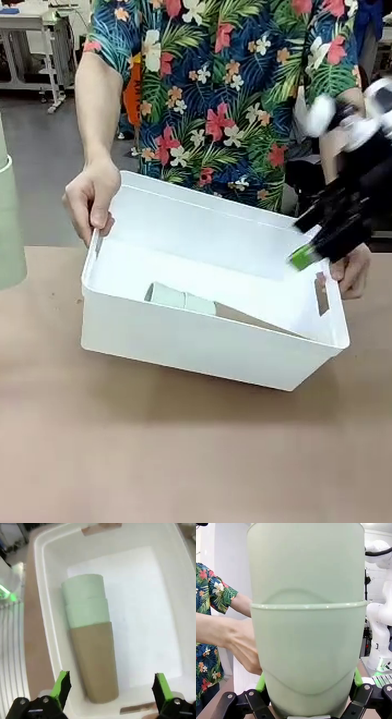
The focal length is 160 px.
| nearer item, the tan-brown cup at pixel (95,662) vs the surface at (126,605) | The tan-brown cup at pixel (95,662). |
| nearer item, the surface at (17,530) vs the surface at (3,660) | The surface at (3,660). |
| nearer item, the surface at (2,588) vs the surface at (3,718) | The surface at (3,718). |
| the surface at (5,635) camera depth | 24.1 inches. |
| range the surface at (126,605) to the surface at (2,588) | 24.1 inches. |
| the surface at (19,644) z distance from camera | 23.3 inches. |
